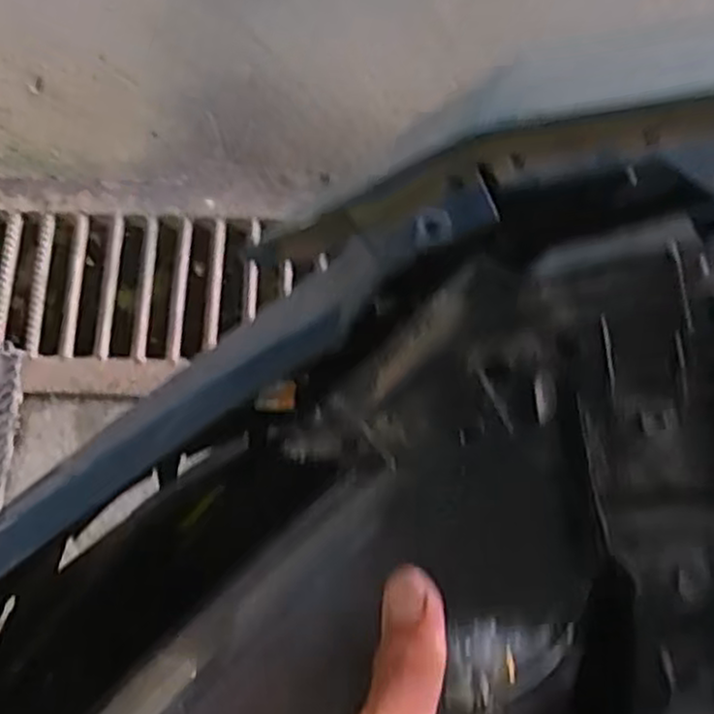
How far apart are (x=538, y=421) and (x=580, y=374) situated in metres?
0.025

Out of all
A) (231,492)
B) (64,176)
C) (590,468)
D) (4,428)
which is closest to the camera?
(590,468)

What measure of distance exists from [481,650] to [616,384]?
0.369 ft

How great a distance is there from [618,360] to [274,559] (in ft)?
0.517

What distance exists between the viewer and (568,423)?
30.1 cm

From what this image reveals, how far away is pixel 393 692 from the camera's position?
0.850ft

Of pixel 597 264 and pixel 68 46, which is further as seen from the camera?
pixel 68 46

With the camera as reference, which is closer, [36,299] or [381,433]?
[381,433]

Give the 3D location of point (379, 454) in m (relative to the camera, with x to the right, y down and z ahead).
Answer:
(0.009, 0.038, 0.302)

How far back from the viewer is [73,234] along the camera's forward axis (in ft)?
3.772

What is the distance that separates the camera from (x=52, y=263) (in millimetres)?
1158

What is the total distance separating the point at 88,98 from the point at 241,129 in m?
0.233

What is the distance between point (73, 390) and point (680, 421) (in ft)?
2.909

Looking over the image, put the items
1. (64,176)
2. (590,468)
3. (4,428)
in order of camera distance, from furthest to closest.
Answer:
(64,176) > (4,428) > (590,468)

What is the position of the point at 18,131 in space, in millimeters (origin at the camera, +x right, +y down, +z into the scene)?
(-509, -340, 1111)

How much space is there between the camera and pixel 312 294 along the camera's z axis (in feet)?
1.604

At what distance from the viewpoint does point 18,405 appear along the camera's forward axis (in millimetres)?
1004

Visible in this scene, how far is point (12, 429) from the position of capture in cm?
100.1

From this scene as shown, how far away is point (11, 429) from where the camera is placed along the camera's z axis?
100.1 cm

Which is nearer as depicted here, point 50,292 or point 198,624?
point 198,624

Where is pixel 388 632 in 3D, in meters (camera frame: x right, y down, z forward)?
(0.011, 0.098, 0.274)

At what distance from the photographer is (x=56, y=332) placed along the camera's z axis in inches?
45.65

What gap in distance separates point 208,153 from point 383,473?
93.0 centimetres
